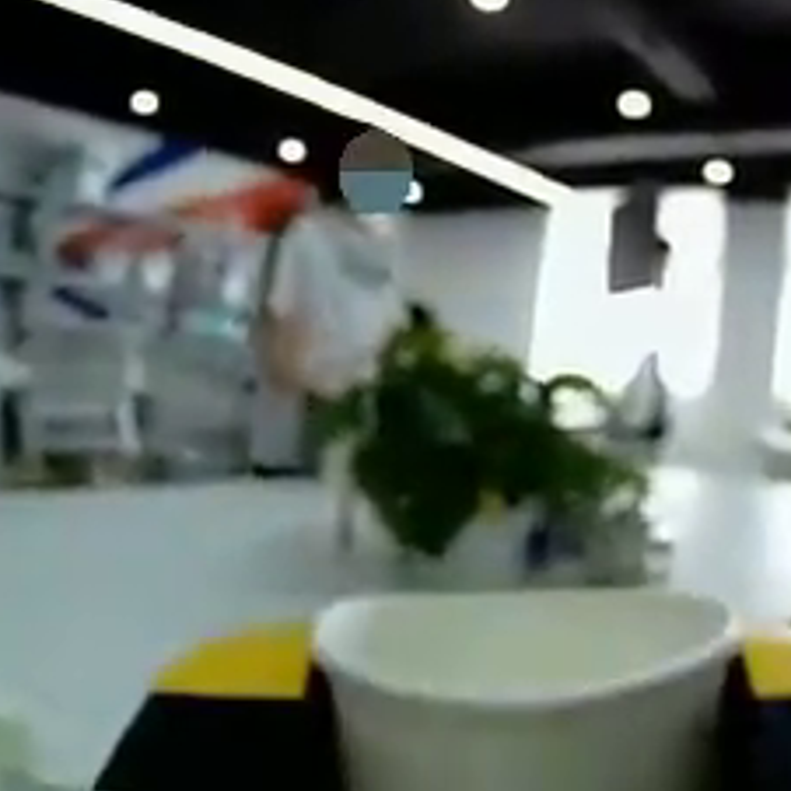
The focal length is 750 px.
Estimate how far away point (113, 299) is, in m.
4.88
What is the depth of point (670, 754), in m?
0.08
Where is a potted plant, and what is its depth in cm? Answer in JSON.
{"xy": [467, 467], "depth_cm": 79.3}
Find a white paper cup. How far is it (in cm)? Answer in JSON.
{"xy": [526, 733], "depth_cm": 7.7}
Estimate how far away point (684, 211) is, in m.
5.60
